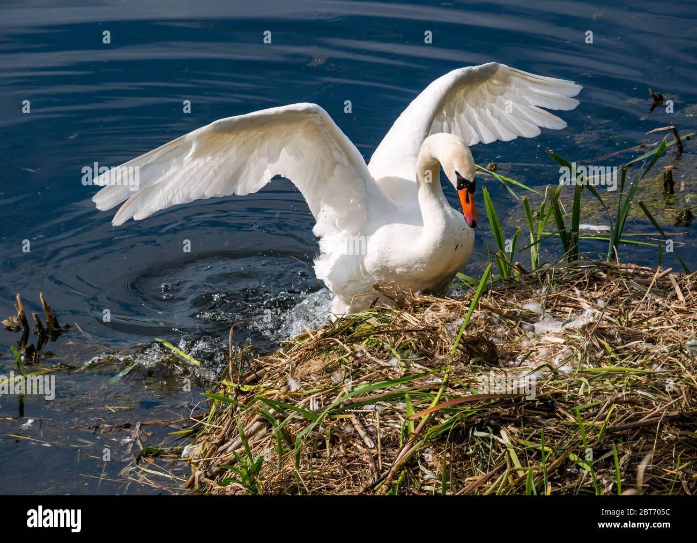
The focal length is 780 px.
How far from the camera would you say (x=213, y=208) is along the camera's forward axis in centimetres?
936

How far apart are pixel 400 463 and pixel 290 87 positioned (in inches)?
327

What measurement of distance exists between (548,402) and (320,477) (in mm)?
1286

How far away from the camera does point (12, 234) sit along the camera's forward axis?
27.6ft

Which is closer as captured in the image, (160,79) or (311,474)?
(311,474)

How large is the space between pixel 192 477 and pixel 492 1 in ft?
34.6

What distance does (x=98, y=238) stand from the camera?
854 centimetres

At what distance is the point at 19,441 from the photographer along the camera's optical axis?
5582 millimetres

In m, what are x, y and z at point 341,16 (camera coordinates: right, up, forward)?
(-0.12, 4.16, 12.81)

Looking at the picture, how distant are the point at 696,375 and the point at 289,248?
4923 mm

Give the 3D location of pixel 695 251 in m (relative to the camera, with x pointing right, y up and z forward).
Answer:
(3.51, 0.20, 7.92)

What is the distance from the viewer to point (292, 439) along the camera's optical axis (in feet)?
14.1

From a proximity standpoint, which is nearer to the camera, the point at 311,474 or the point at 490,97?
the point at 311,474

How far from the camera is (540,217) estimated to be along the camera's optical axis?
638 cm

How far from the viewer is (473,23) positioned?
12.4 m

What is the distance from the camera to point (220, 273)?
793cm

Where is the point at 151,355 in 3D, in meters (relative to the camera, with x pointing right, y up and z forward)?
(-1.64, -0.70, 6.55)

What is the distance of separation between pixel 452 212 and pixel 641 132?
5366 millimetres

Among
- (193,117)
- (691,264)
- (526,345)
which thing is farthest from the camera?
(193,117)

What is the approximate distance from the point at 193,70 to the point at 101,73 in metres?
1.36

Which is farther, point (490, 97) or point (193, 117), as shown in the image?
point (193, 117)

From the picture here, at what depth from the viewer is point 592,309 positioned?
498 centimetres

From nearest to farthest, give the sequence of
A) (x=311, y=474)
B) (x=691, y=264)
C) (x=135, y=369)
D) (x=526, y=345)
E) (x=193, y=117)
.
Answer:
(x=311, y=474)
(x=526, y=345)
(x=135, y=369)
(x=691, y=264)
(x=193, y=117)
